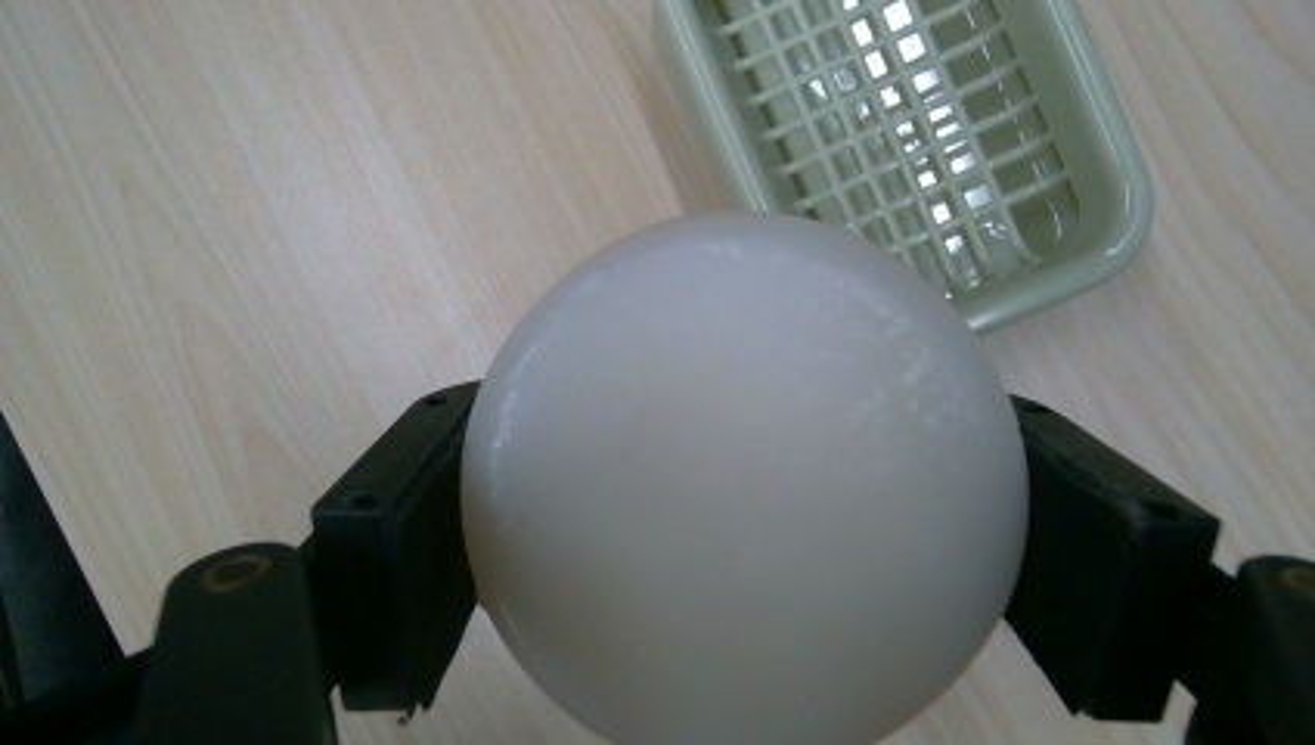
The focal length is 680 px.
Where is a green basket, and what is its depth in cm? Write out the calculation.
Position in the image: (1087, 234)
Endpoints: (717, 166), (1142, 166)
Apparent span = 1142 - 717 = 425 px
Real span ≈ 9.2 cm
Depth = focal length · real span / apparent span = 680 · 9.2 / 425 = 14.7 cm
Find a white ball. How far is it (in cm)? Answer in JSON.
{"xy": [745, 473], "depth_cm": 7.1}
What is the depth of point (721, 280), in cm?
7.2
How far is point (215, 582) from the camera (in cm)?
6.3
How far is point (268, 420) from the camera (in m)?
0.20
